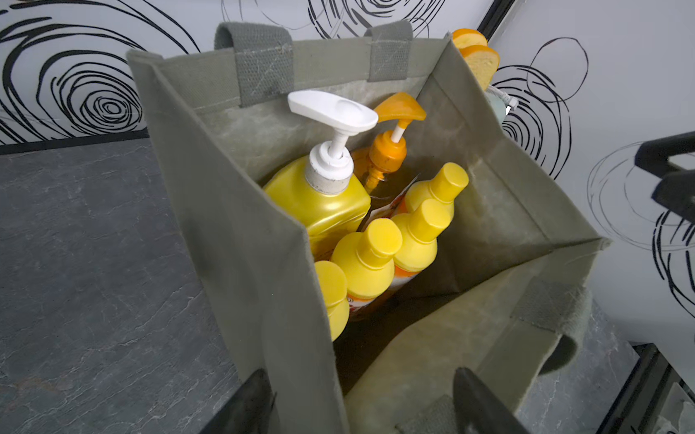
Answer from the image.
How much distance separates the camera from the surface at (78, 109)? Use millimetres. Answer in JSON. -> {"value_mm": 428}
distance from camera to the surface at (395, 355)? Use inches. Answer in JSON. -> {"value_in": 7.8}
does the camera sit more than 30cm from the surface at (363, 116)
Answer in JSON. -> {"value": false}
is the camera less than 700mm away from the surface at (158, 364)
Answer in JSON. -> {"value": true}
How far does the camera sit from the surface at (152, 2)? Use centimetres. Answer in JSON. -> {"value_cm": 37.8}
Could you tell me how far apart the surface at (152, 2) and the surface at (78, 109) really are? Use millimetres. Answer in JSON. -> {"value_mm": 188}
